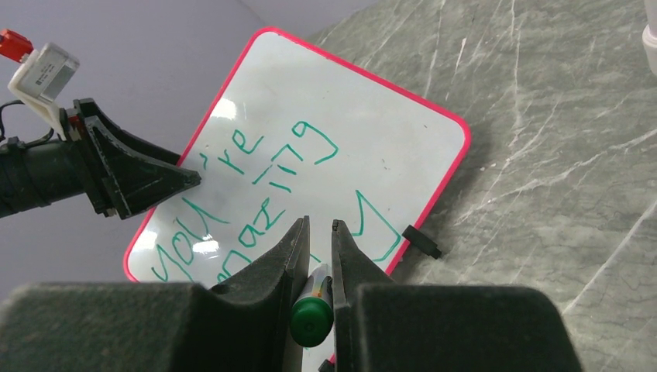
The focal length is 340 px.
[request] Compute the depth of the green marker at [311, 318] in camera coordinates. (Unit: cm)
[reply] Roughly 8.3 centimetres from the viewpoint.
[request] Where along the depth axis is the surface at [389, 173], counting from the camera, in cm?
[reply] It's about 33.2 centimetres away.
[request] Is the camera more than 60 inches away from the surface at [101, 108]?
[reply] no
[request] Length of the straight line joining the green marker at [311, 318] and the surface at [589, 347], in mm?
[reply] roughly 228 millimetres
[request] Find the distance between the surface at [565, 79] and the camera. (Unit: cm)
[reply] Estimated at 30.3 centimetres.
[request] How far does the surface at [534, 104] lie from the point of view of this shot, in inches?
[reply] About 12.4 inches.
